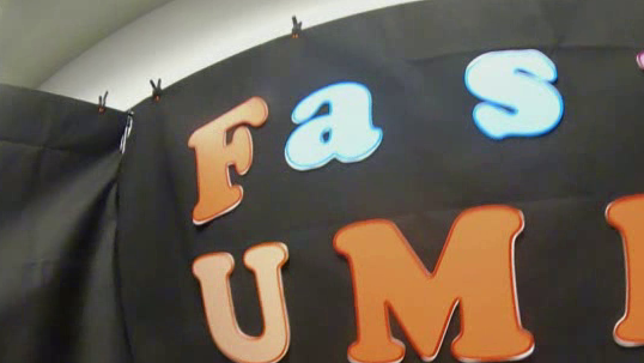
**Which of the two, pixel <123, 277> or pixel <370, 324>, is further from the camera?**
pixel <123, 277>

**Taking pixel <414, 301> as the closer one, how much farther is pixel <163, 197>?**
42.6 cm

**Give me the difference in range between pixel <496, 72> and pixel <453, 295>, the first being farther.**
12.9 cm

